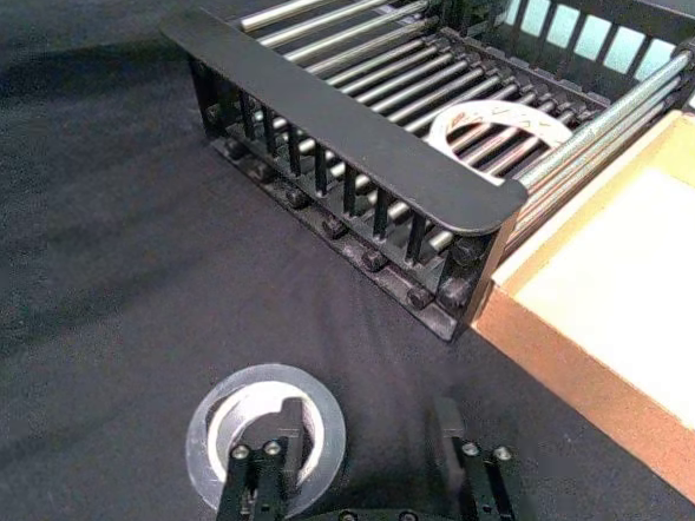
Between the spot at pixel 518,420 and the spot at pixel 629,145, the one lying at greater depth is the spot at pixel 629,145.
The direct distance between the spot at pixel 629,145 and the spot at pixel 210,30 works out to 9.6 inches.
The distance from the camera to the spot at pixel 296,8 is 11.7 inches.
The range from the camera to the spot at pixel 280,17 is 11.5 inches.
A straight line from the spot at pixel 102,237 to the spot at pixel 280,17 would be 6.8 inches long.
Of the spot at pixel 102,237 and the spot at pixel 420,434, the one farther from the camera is the spot at pixel 102,237.
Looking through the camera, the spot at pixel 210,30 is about 9.8 inches away.
